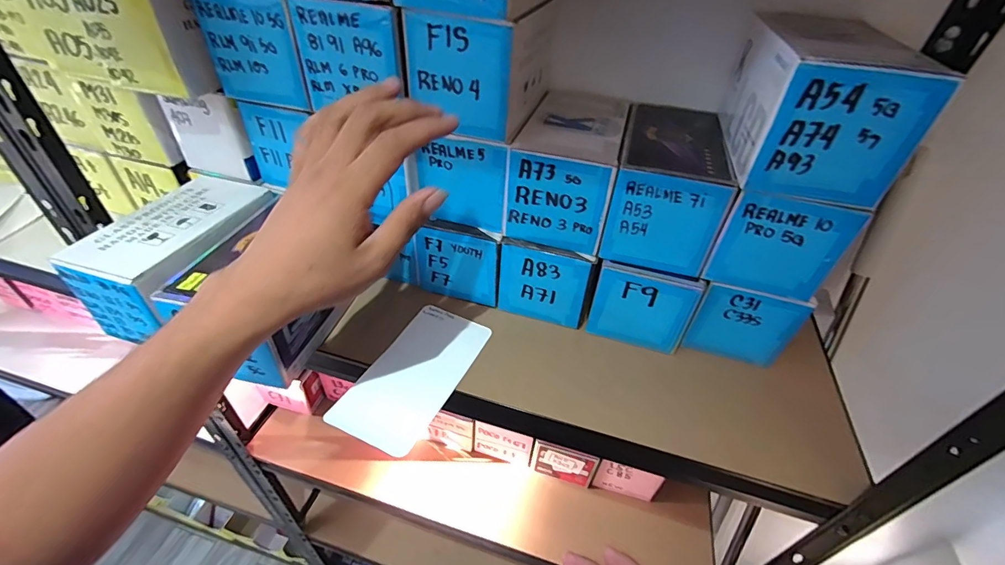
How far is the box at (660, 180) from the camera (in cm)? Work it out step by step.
Edges: (695, 110), (658, 271)
Real size: about 16.9 cm
Size in pixels = sqrt((695 - 658)^2 + (271 - 110)^2) = 165 px
Focal length: about 430 px
Distance from the camera = focal length * real size / size in pixels = 430 * 16.9 / 165 = 44.0 cm
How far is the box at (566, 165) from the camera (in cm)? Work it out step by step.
Edges: (579, 92), (546, 246)
Real size: about 16.8 cm
Size in pixels = sqrt((579 - 546)^2 + (246 - 92)^2) = 157 px
Distance from the camera = focal length * real size / size in pixels = 430 * 16.8 / 157 = 46.0 cm
